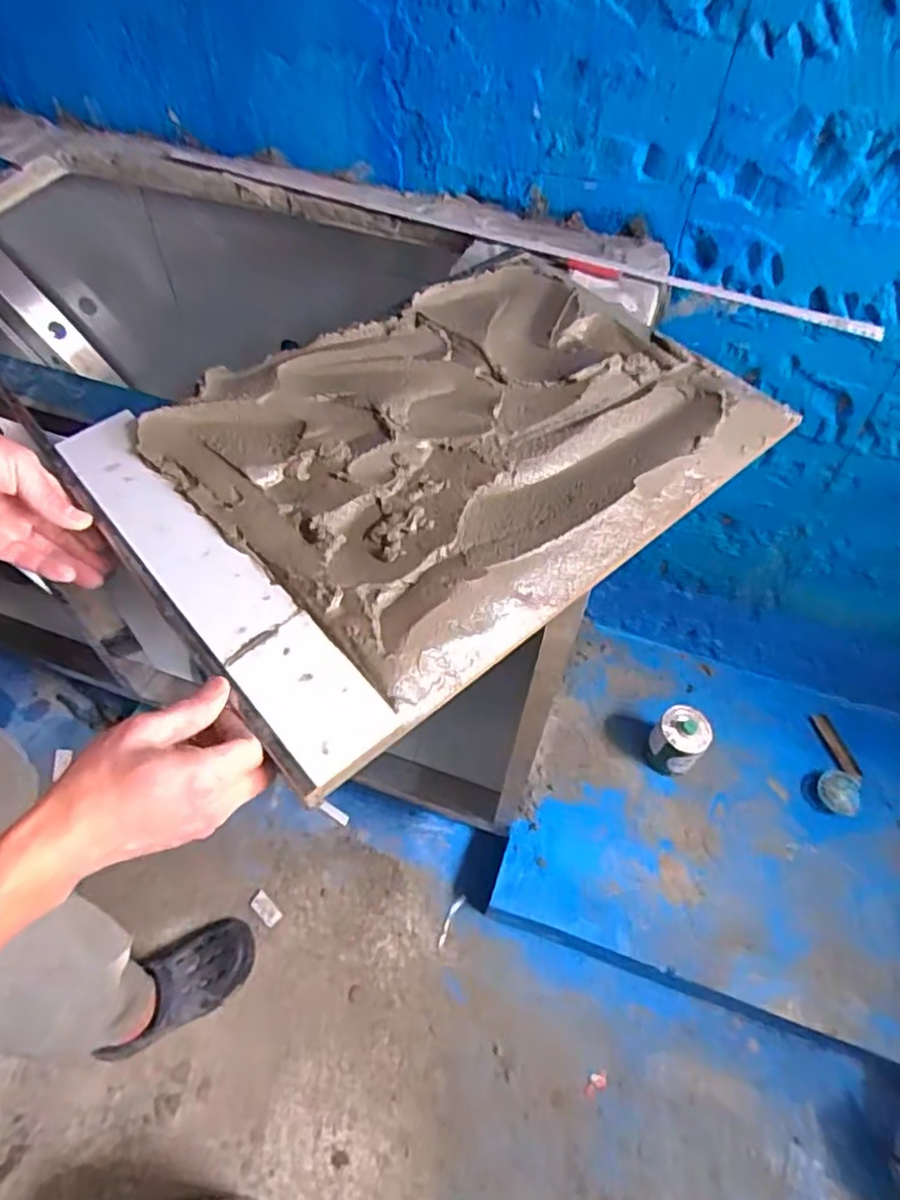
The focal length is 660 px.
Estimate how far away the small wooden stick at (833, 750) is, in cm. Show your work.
Opposite edges: (814, 714), (855, 779)
Physical size ≈ 15.2 cm
Size in the image = sqrt((855 - 814)^2 + (779 - 714)^2) = 77 px
Distance = focal length * physical size / size in the image = 660 * 15.2 / 77 = 130.3 cm
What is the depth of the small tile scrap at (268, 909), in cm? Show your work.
Opposite edges: (253, 896), (277, 924)
Physical size ≈ 6.6 cm
Size in the image = sqrt((277 - 253)^2 + (924 - 896)^2) = 37 px
Distance = focal length * physical size / size in the image = 660 * 6.6 / 37 = 117.7 cm
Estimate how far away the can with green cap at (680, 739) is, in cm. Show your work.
Opposite edges: (701, 711), (654, 769)
Physical size ≈ 14.0 cm
Size in the image = sqrt((701 - 654)^2 + (769 - 711)^2) = 75 px
Distance = focal length * physical size / size in the image = 660 * 14.0 / 75 = 123.2 cm
